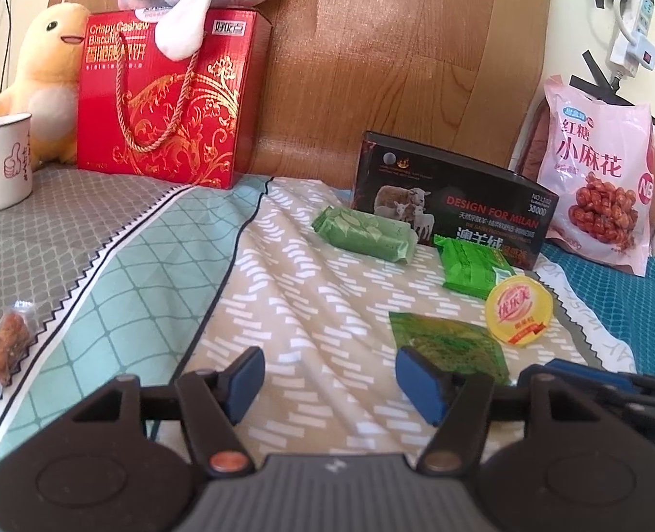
the camera and the black box at (x=453, y=198) less than 6 inches apart? -> No
the camera and the pink snack bag at (x=602, y=175) less than 5.8 inches apart? -> No
the camera and the pale green packet at (x=365, y=232) less than 4 inches apart? -> No
the camera and the yellow-lidded jelly cup at (x=518, y=315) less than 20 inches apart? -> Yes
the camera and the wooden headboard at (x=398, y=34) less than 6 inches apart? -> No
